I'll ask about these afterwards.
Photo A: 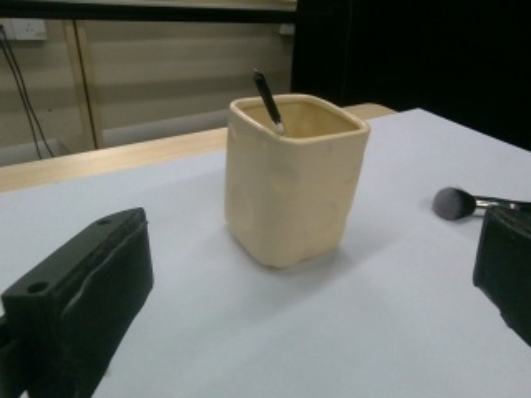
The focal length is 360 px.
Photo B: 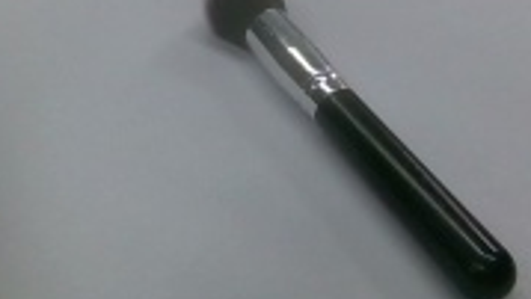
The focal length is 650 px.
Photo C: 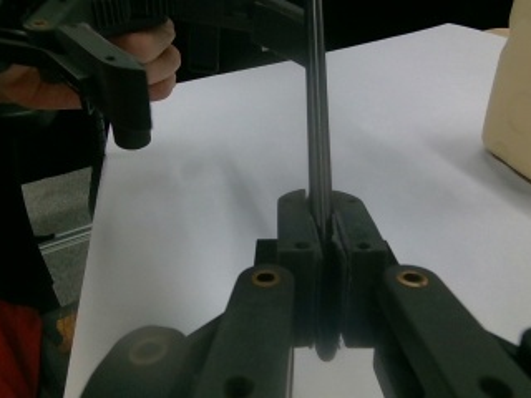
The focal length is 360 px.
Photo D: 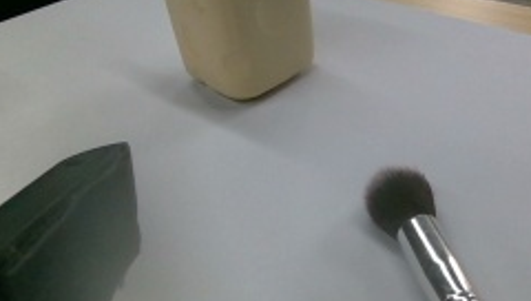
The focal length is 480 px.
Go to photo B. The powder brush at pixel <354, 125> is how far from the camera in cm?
It's about 21.0 centimetres away.
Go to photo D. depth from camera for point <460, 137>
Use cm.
Estimated at 27.4 centimetres.
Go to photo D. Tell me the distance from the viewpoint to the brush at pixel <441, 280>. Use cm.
It's roughly 18.6 centimetres from the lens.
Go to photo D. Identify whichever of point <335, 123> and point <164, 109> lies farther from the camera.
Point <164, 109> is farther.
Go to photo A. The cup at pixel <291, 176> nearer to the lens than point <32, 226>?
yes
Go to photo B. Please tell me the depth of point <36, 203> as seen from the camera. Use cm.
Around 20.0 centimetres.
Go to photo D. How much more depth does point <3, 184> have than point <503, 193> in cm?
I'd say 7.8 centimetres.
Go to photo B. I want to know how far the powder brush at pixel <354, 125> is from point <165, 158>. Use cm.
Approximately 6.3 centimetres.
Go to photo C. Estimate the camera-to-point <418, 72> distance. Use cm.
Roughly 40.3 centimetres from the viewpoint.
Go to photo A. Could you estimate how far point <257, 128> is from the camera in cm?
22.3 centimetres from the camera.
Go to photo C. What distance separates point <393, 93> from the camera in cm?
Estimated at 37.0 centimetres.
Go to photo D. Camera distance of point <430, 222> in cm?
20.5 centimetres.
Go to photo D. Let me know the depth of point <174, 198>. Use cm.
Point <174, 198> sits about 27.6 centimetres away.
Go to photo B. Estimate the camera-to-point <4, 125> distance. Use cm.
22.5 centimetres or so.
